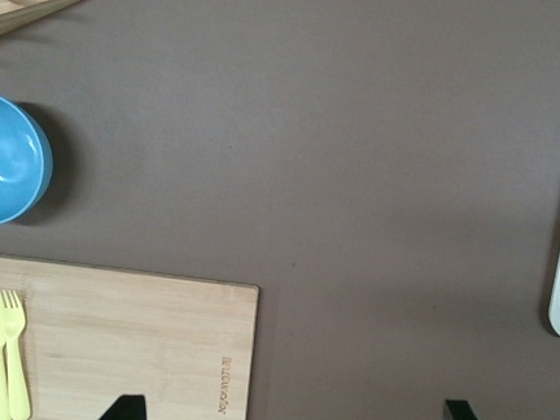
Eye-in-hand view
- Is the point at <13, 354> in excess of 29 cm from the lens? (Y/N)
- Y.
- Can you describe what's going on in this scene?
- A mostly bare grey-brown surface is seen from above, with a round dish partly in view on the left and a light wooden board in the lower left corner. Pale yellow-green cutlery, including a fork, rests on the board. Dark gripper tips show at the bottom, and a white object just peeks in on the right.
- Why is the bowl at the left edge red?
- The bowl is actually blue, not red.
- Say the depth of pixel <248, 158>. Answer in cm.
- 56.0 cm.
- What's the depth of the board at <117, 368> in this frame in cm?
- 58.4 cm.
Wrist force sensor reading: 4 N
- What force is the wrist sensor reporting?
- 4 N
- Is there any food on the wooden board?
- No, none is visible.
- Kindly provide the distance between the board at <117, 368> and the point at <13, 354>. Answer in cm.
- 11.7 cm.
